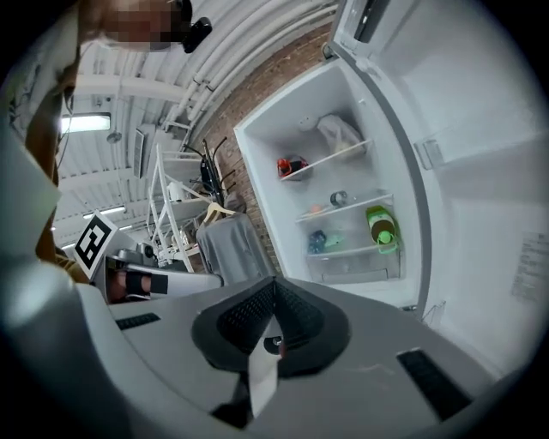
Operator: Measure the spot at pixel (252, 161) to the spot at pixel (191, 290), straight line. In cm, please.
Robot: roughly 46.1 cm
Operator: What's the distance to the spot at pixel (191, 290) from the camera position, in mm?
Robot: roughly 99 mm
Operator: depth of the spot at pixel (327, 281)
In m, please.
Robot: roughly 0.524 m
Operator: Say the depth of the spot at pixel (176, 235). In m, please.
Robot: roughly 0.859 m
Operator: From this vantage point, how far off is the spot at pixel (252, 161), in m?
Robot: roughly 0.468 m
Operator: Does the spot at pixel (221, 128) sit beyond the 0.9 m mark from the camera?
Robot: yep
